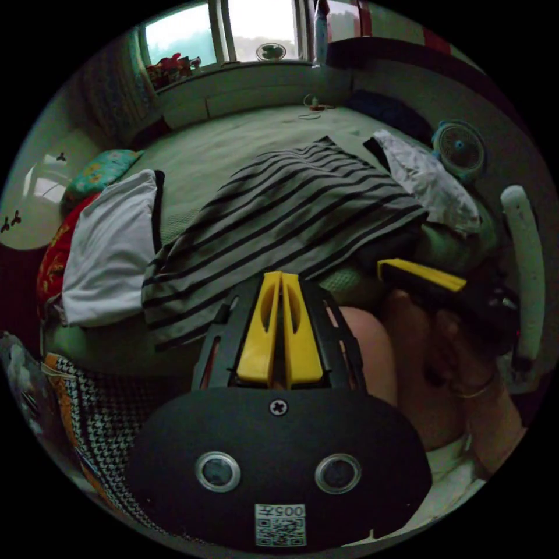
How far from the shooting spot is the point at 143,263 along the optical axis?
0.28 metres

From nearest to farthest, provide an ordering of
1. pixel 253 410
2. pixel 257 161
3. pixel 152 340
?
1. pixel 253 410
2. pixel 152 340
3. pixel 257 161

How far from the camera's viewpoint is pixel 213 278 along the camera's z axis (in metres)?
0.30

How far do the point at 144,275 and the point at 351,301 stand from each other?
427 millimetres

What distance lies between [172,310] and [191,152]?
73.1 cm

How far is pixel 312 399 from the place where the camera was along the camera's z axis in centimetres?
4.9

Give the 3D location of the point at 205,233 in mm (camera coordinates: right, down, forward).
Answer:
(-163, -108, 316)

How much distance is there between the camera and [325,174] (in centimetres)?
31.2

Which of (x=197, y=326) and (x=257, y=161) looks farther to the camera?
(x=257, y=161)

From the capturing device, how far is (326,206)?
28.4 cm

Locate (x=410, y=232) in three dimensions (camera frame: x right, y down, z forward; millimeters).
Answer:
(228, -92, 230)

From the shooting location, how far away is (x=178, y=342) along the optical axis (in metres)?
0.27

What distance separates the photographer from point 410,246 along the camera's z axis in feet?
0.77

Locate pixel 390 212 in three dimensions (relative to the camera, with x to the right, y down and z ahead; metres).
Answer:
(0.201, -0.133, 0.249)

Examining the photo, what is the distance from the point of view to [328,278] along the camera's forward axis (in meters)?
0.28

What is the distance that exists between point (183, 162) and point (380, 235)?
2.573ft

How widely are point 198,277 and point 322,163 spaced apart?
42.0cm

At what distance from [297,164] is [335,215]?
179mm

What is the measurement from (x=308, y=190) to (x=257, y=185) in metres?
0.12

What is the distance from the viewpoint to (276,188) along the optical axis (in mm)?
324

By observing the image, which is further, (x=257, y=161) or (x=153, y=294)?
(x=257, y=161)

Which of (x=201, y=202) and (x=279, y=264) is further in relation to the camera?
(x=201, y=202)

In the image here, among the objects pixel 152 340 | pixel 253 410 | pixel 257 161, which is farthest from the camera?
pixel 257 161
